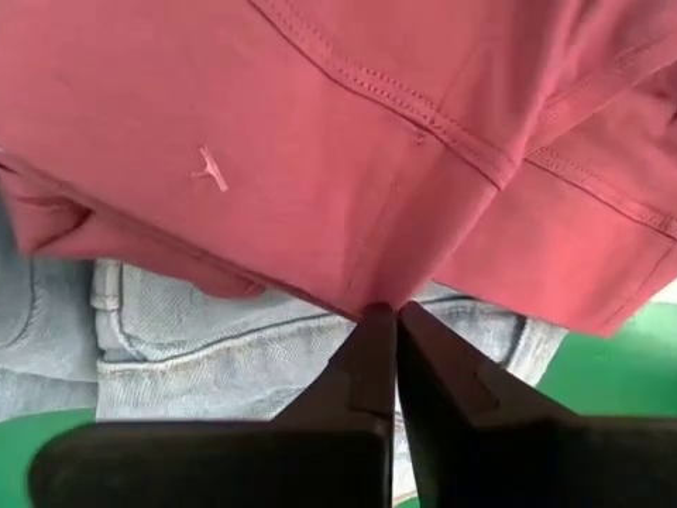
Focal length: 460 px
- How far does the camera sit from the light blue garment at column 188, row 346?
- 0.119 m.
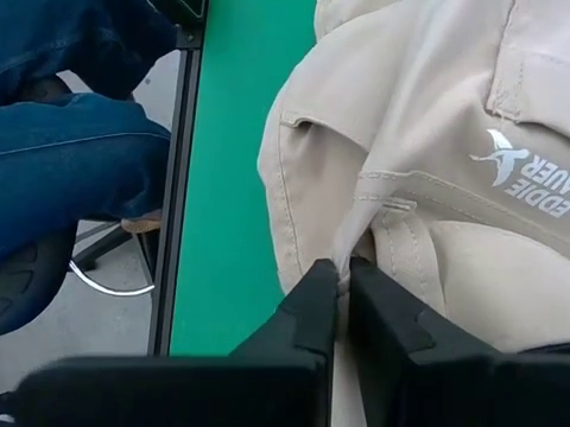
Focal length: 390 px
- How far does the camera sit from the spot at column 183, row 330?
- 0.339 m.
